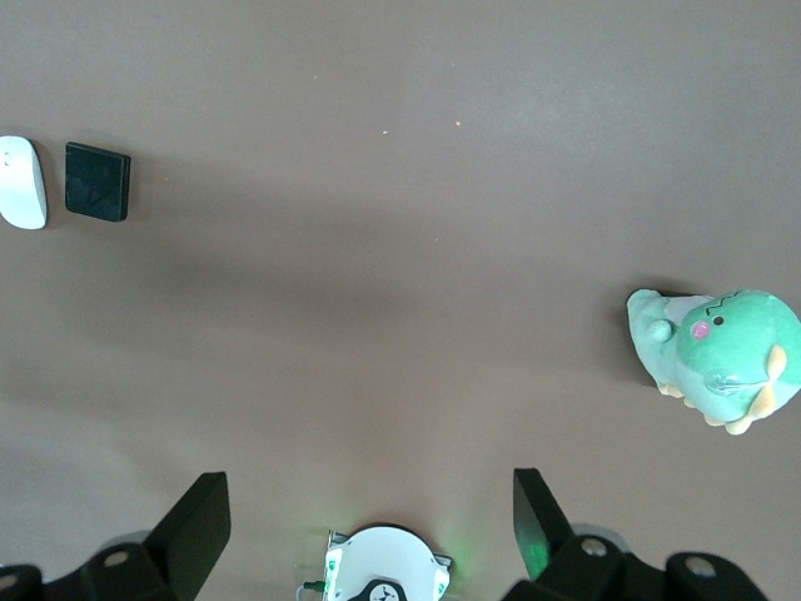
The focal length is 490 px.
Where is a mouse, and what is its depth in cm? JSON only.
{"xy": [21, 183], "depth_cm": 59.5}
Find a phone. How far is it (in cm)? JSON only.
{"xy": [98, 183], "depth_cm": 58.9}
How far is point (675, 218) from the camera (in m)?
0.554
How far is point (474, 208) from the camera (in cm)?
57.2
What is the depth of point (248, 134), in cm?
56.9
